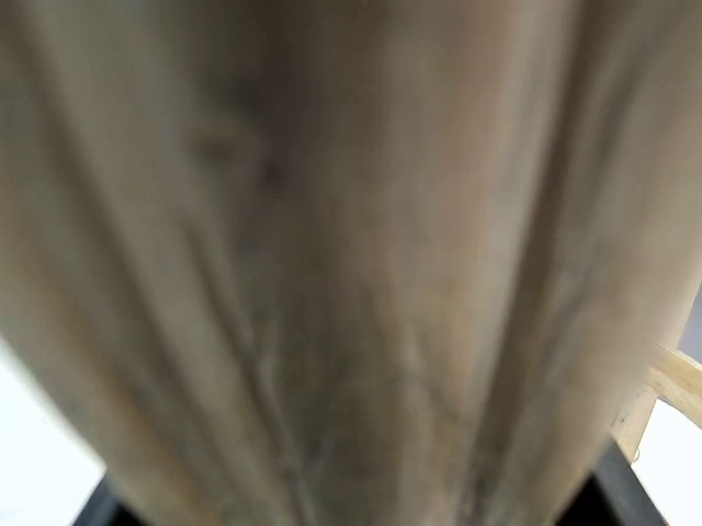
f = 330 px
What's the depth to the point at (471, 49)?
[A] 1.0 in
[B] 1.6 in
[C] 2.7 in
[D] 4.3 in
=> [B] 1.6 in
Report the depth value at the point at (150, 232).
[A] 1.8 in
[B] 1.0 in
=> [A] 1.8 in
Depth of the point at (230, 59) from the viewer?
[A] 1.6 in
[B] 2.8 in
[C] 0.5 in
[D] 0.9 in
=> [A] 1.6 in
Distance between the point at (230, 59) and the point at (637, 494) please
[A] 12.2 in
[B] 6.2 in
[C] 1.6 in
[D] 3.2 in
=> [D] 3.2 in
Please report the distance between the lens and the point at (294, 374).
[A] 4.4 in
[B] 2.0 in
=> [B] 2.0 in
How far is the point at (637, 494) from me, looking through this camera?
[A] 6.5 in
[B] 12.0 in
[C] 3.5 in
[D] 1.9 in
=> [D] 1.9 in
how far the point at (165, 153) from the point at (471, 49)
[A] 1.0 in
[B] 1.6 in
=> [B] 1.6 in
